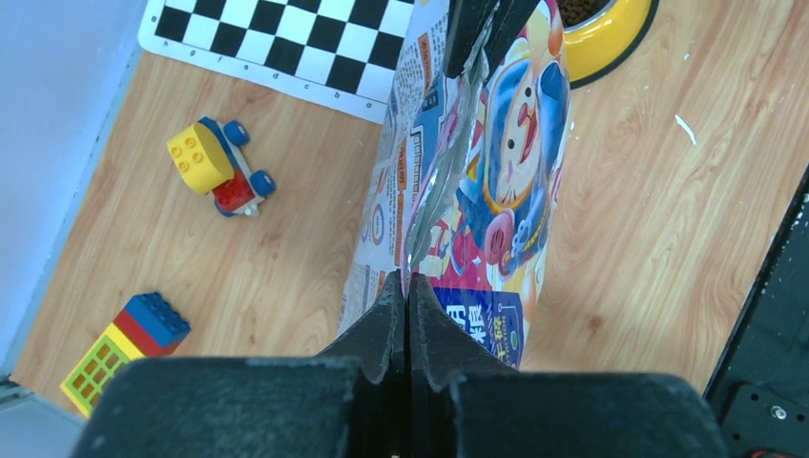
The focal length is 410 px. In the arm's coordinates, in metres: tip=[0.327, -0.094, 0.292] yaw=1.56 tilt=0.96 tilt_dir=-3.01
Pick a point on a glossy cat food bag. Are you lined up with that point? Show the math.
Glossy cat food bag: pixel (447, 152)
Going straight down, the gripper lands at: (459, 265)
Error right in the picture ≈ 0.016 m (as if seen from straight overhead; perspective puts the point's pixel left of the landing spot)
Error up in the picture ≈ 0.043 m
Picture right, in the arm's axes = (cos(yaw), sin(yaw)) = (cos(1.56), sin(1.56)) = (0.011, 1.000)
Picture up, in the arm's axes = (-sin(yaw), cos(yaw)) = (-1.000, 0.011)
Move = error right × picture right + error up × picture up = 0.016 × (0.011, 1.000) + 0.043 × (-1.000, 0.011) = (-0.043, 0.016) m
Target = tip + move = (0.327, -0.094) + (-0.043, 0.016) = (0.284, -0.078) m
Length of the move = √((-0.043)² + 0.016²) = 0.046 m
Lined up (within 0.02 m)? 0.046 ≥ 0.02, so no
